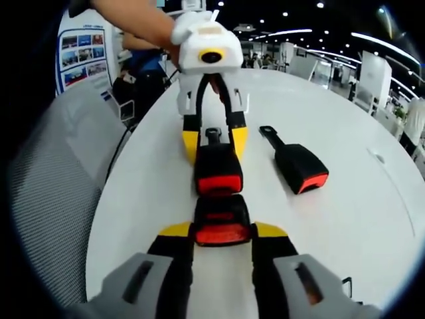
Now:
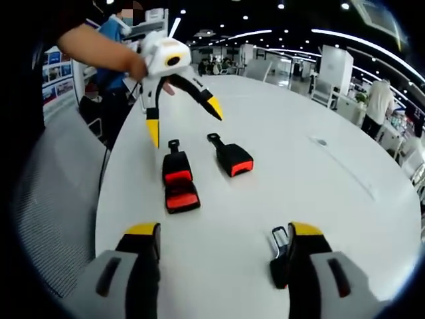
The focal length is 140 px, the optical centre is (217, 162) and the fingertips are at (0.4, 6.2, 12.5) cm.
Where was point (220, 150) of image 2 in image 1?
[281, 153]
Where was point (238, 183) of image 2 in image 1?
[305, 204]
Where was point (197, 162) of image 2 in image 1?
[246, 159]
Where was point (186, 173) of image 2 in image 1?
[234, 180]
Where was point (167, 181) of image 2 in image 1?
[202, 189]
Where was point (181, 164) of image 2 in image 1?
[226, 164]
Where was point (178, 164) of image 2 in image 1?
[222, 163]
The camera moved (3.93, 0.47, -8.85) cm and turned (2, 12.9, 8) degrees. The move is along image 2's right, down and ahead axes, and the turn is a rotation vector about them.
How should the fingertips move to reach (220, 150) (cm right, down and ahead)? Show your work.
Same point in image 1: (281, 153)
Lens distortion: too large to triangulate
Estimated depth ≈ 27.7 cm
Right of the camera = (x − centre x) × depth ÷ focal length = (220 − 217) × 27.7 ÷ 140 = 0.6 cm
Down from the camera = (y − centre y) × depth ÷ focal length = (150 − 162) × 27.7 ÷ 140 = -2.4 cm
Offset = (right, down, depth) − fingertips = (0.6, -2.4, 27.7) − (0.4, 6.2, 12.5) = (0.2, -8.6, 15.2) cm
Would closing now pinch that exact spot? no
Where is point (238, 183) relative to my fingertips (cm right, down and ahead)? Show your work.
Same point in image 1: (305, 204)
Lens distortion: too large to triangulate
Estimated depth ≈ 24.3 cm
Right of the camera ≈ 3.7 cm
Down from the camera ≈ 3.8 cm
Offset = (right, down, depth) − fingertips = (3.7, 3.8, 24.3) − (0.4, 6.2, 12.5) = (3.3, -2.4, 11.8) cm
Would closing now pinch that exact spot? no
